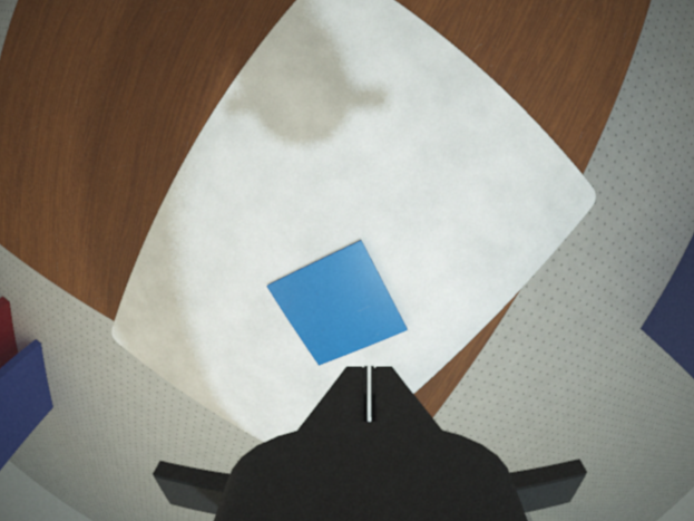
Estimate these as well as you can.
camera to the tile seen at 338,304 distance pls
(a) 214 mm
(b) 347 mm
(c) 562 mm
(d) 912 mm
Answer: b
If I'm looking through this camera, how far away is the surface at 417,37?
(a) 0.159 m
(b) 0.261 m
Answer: b
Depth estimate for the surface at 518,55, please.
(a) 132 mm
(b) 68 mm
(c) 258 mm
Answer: c
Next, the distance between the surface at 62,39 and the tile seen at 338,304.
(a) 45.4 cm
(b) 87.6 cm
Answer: a
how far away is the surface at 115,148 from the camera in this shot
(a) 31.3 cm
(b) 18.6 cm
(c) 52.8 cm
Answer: a
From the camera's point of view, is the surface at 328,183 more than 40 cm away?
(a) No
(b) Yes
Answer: a
